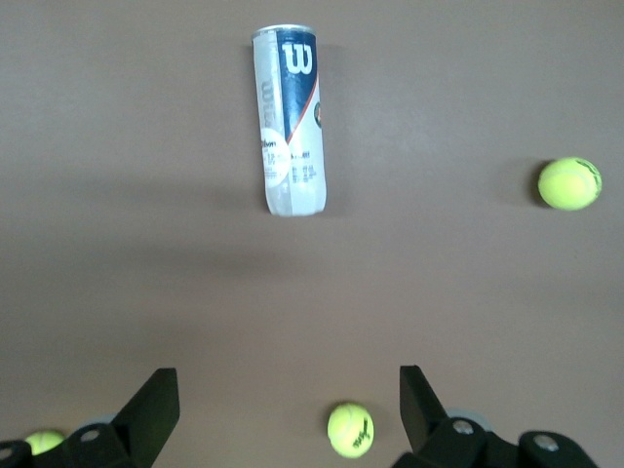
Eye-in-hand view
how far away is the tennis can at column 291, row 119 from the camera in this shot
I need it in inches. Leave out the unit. 16.8
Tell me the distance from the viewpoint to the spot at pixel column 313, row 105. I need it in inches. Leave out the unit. 17.0
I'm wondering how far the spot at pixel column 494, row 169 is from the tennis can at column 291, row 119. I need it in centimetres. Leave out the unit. 28.8
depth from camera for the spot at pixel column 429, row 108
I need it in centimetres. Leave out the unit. 49.1
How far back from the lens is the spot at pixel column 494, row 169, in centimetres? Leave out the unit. 51.1
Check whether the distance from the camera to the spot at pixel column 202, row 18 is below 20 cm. No.
